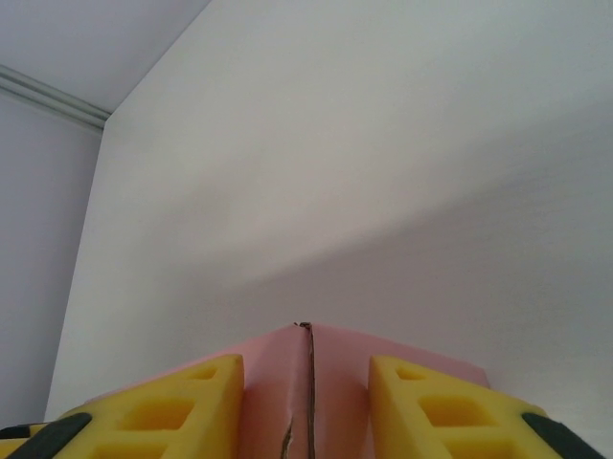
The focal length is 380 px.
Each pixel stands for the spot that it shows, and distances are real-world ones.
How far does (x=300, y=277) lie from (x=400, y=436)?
169mm

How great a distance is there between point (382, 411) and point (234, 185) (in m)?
0.263

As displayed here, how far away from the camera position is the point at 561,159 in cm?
14.7

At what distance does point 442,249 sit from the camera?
17.2 cm

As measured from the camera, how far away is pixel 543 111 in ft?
0.513

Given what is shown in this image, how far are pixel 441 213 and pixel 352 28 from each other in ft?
0.523

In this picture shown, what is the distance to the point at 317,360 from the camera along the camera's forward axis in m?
0.086

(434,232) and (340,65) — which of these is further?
(340,65)

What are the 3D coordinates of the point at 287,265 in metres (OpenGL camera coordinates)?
(-0.013, -0.024, -0.244)

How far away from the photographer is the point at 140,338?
1.222ft

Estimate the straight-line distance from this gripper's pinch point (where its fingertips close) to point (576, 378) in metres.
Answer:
0.097

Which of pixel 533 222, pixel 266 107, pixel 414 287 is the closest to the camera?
pixel 533 222

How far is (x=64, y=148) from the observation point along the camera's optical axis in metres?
0.682

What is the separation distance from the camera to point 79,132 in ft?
2.319

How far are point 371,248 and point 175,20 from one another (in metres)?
0.526

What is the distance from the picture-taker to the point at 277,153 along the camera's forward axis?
0.933 feet

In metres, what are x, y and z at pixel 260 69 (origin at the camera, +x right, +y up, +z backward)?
(-0.044, 0.145, -0.338)

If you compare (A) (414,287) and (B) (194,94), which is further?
(B) (194,94)

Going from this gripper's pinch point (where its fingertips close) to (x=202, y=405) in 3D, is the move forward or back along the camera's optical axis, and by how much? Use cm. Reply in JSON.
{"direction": "back", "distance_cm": 2.7}

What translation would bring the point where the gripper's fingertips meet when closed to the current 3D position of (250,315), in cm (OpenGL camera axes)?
(-4.1, -2.4, -16.5)

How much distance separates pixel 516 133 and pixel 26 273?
27.69 inches

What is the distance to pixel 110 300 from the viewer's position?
1.500 ft

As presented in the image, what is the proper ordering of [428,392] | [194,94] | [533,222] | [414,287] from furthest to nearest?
[194,94]
[414,287]
[533,222]
[428,392]

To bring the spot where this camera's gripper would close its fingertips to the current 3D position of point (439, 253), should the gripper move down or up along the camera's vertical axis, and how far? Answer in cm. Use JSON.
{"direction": "up", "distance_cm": 2.4}

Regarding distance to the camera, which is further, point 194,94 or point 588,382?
point 194,94

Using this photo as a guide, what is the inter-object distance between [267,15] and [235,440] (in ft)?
1.210

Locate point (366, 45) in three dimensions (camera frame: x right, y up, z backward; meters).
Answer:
(0.038, 0.121, -0.245)
